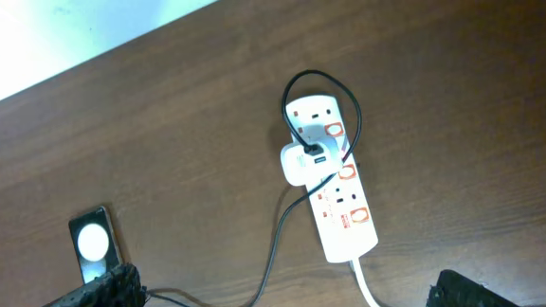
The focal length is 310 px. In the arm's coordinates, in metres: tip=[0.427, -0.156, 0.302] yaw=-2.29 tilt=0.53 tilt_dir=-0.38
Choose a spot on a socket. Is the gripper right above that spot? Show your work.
Socket: pixel (340, 205)
Spot straight below the gripper: (336, 215)
Error right in the image ≈ 0.005 m
Error up in the image ≈ 0.012 m
Image right, in the arm's axes = (cos(yaw), sin(yaw)) = (cos(-2.29), sin(-2.29)) = (-0.659, -0.752)
Image up, in the arm's axes = (-sin(yaw), cos(yaw)) = (0.752, -0.659)
Move = error right × image right + error up × image up = 0.005 × (-0.659, -0.752) + 0.012 × (0.752, -0.659) = (0.006, -0.012) m
New position = tip + move = (0.427, -0.156) + (0.006, -0.012) = (0.433, -0.168) m
Length of the move = √(0.006² + (-0.012)²) = 0.013 m
Lined up (within 0.02 m)? 0.013 < 0.02, so yes
